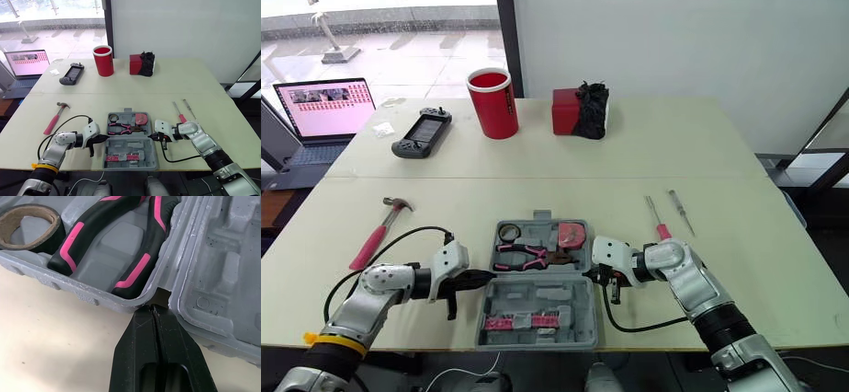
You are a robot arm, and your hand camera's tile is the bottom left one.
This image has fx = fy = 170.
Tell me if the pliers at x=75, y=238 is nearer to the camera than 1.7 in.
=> nope
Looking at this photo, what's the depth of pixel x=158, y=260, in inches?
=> That's 4.1 in.
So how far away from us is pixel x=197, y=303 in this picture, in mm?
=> Maybe 99 mm.
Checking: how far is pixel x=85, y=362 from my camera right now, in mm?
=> The depth is 89 mm.
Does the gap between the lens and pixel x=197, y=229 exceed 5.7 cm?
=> yep
